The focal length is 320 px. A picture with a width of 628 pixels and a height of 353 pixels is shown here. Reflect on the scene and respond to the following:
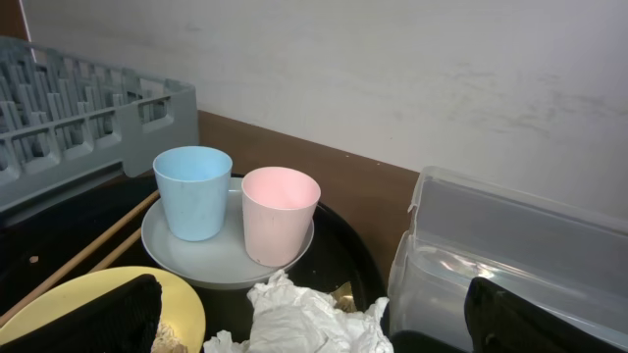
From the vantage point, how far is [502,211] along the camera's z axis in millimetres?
356

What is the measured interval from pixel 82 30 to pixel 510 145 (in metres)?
0.975

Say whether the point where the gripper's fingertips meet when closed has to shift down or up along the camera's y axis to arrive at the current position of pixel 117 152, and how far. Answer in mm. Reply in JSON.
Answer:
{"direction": "up", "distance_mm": 65}

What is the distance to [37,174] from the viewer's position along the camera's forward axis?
1.073 feet

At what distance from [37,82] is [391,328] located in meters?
0.723

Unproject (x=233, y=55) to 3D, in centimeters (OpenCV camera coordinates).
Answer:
(-16.1, -24.7, 65.4)

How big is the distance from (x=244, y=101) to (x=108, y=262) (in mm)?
457

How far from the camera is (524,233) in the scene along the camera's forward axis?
1.177 ft

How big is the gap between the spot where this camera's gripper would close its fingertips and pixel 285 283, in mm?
200

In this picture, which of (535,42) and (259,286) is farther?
(535,42)

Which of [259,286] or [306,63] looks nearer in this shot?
[259,286]

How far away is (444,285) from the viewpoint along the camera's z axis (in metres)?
0.224

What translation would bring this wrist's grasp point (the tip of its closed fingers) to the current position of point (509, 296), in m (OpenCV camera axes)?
(0.049, -0.005, -0.018)

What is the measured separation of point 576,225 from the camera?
334 millimetres

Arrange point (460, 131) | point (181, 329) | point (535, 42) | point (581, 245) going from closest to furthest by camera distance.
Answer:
point (181, 329) < point (581, 245) < point (535, 42) < point (460, 131)

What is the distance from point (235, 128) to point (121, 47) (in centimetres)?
36.7

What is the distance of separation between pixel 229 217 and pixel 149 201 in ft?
0.334

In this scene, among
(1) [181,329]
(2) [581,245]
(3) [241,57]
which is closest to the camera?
(1) [181,329]

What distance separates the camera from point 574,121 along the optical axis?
48.9 centimetres

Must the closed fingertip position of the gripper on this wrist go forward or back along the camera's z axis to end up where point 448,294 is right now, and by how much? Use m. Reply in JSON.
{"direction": "forward", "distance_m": 0.132}

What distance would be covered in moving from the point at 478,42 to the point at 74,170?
586mm

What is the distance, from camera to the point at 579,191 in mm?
527

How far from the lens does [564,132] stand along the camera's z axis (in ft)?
1.643

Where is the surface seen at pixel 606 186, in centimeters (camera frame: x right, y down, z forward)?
(47.8, 1.8, 51.0)

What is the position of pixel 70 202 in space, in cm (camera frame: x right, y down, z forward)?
(-27.3, 3.1, 35.8)

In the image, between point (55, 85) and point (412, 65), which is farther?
point (55, 85)

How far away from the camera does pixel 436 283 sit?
0.227 meters
